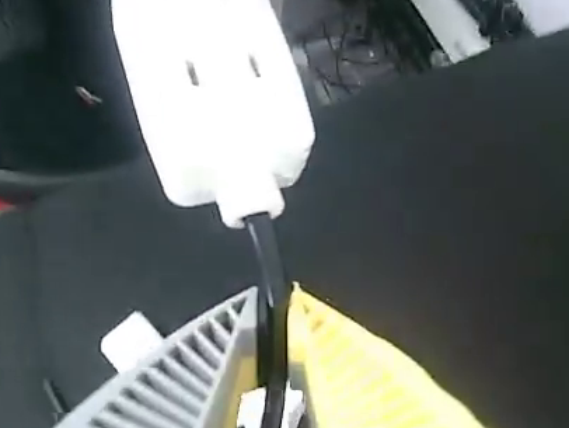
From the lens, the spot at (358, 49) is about 63.0 inches away.
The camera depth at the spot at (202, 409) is 3.7 inches.
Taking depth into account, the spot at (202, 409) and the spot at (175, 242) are 14.0 inches apart.
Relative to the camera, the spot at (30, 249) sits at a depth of 18.1 inches.
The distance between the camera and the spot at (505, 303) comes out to 15.3 inches.
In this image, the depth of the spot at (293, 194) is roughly 17.7 inches.
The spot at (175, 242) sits 17.5 inches from the camera.
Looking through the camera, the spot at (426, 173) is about 17.5 inches away.
